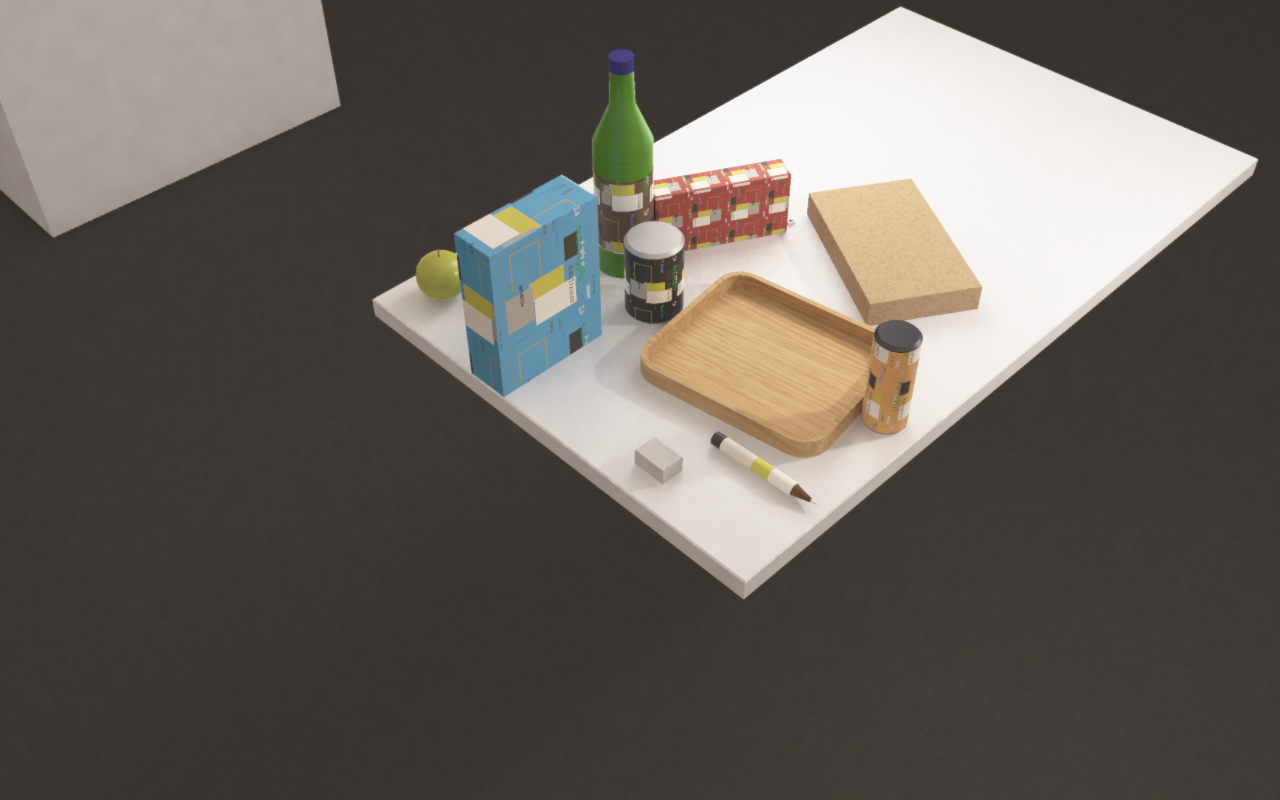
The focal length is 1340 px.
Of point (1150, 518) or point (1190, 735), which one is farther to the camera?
point (1150, 518)

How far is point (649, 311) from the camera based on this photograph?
1655 mm

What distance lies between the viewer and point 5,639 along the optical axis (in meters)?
2.125

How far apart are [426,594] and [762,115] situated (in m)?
0.933

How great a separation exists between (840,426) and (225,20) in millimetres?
1987

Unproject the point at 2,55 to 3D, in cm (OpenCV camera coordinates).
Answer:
(-124.0, -67.0, 260.2)

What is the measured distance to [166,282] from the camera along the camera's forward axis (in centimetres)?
277.1

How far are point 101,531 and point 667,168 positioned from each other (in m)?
1.168

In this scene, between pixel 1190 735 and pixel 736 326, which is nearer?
pixel 736 326

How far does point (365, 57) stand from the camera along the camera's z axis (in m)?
3.424

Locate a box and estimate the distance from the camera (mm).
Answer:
[892, 252], 1716 mm

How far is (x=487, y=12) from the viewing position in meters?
3.591

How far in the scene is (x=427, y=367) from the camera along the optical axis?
8.460ft

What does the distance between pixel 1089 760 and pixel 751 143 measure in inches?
40.58

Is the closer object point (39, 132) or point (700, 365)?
point (700, 365)

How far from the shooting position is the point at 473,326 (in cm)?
154.4

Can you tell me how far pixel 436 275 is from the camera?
65.58 inches

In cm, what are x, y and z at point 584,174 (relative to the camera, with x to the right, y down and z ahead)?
(-12.6, -51.3, 304.2)
